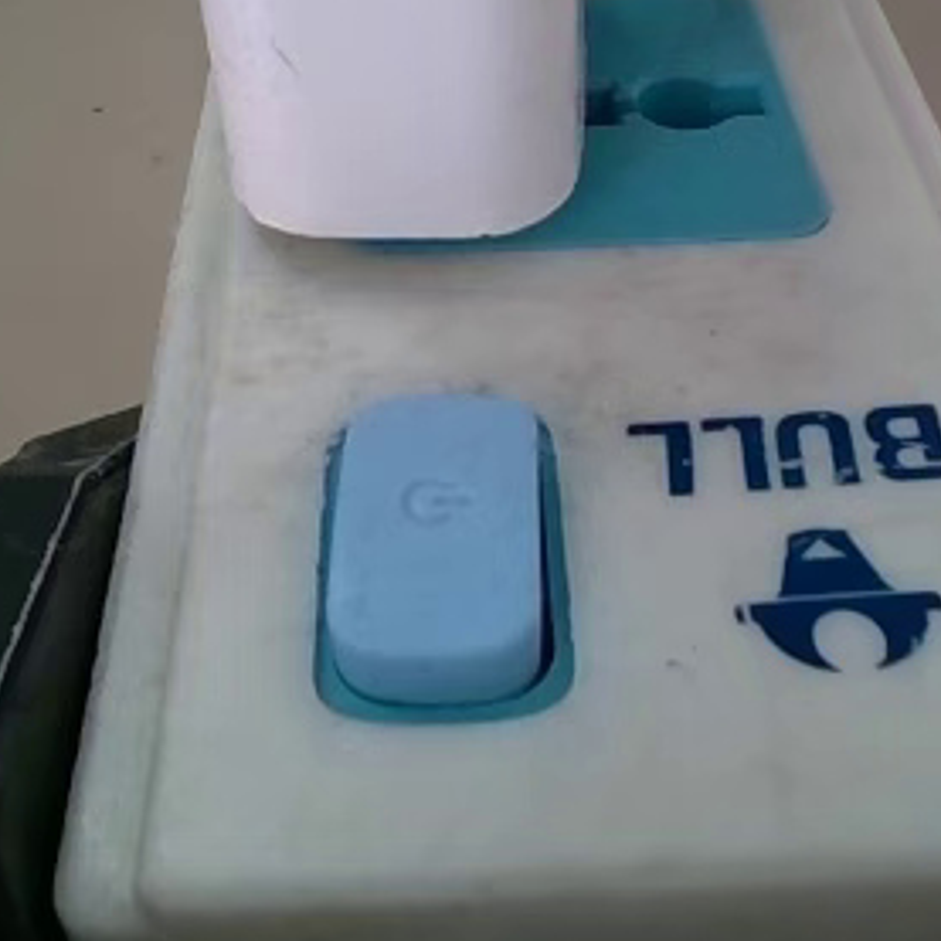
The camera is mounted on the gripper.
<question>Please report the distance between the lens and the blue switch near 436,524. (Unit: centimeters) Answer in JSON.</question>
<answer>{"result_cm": 6.9}</answer>
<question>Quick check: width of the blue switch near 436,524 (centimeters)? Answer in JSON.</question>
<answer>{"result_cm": 1.1}</answer>
